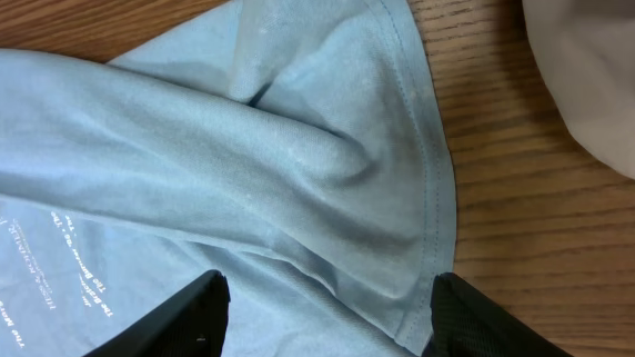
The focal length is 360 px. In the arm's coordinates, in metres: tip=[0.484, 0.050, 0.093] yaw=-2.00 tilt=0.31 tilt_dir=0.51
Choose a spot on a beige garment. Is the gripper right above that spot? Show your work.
Beige garment: at (610, 47)
Spot straight below the gripper: (375, 186)
Gap right in the image ≈ 0.072 m
Gap up in the image ≈ 0.062 m
Image right, in the arm's axes = (cos(yaw), sin(yaw)) = (cos(-2.00), sin(-2.00)) = (-0.416, -0.909)
Image up, in the arm's axes = (-sin(yaw), cos(yaw)) = (0.909, -0.416)
Move = gap right * image right + gap up * image up = 0.072 * (-0.416, -0.909) + 0.062 * (0.909, -0.416) = (0.026, -0.091) m
Target = tip + move = (0.484, 0.050) + (0.026, -0.091) = (0.510, -0.041) m
Length of the move = sqrt(0.026^2 + (-0.091)^2) = 0.095 m
Lined up (within 0.02 m)? 0.095 >= 0.02, so no
